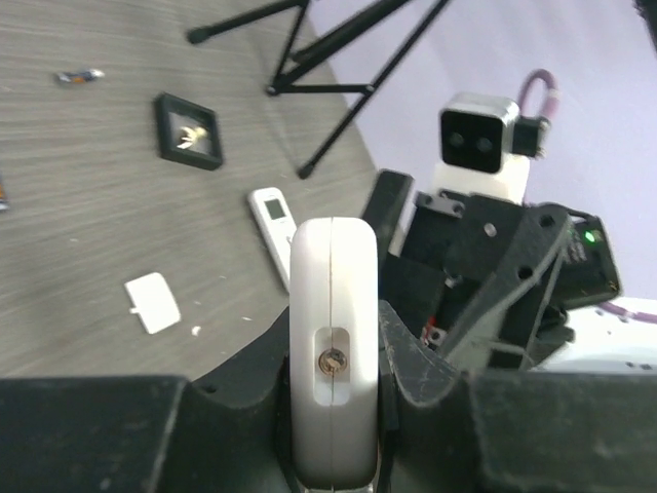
Tell me which of the point at [273, 410] and the point at [420, 212] is more distant from the lens. Answer: the point at [420, 212]
Checking: how far is the point at [536, 145] from the point at [122, 69]? (in centimeters) Answer: about 41.0 cm
What distance is the point at [536, 145] from the camera at? (in centimeters) Answer: about 25.7 cm
How far away does the point at [116, 120] sit from the point where this was shot? (in centimeters) Answer: about 43.5 cm
Which object, the point at [515, 234] or the point at [98, 261], has more distance to the camera? Answer: the point at [98, 261]
